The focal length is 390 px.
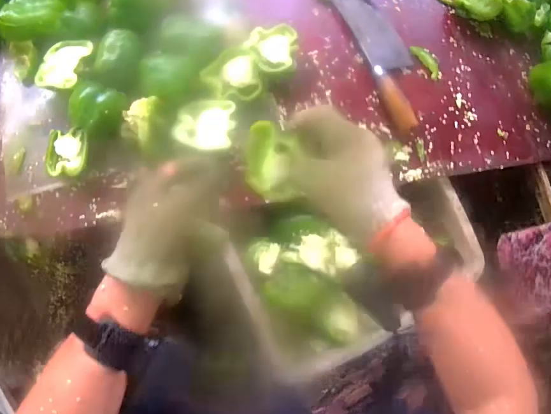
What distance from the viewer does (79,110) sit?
1.425 ft

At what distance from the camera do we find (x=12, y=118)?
1.599 ft

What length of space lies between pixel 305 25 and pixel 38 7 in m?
0.421

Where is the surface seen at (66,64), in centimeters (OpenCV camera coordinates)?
(-28.2, -20.1, 46.4)

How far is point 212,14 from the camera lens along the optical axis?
1.730ft

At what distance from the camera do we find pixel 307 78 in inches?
20.37

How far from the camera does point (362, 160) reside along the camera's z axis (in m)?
0.301

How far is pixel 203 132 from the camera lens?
47.2cm

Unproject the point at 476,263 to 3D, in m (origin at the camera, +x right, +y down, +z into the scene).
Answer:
(0.309, 0.084, 0.537)

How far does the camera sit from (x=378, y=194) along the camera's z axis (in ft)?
0.968

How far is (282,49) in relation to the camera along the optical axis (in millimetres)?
504

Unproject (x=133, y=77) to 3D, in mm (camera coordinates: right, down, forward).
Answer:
(-183, -173, 475)

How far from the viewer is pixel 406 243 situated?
0.290 metres
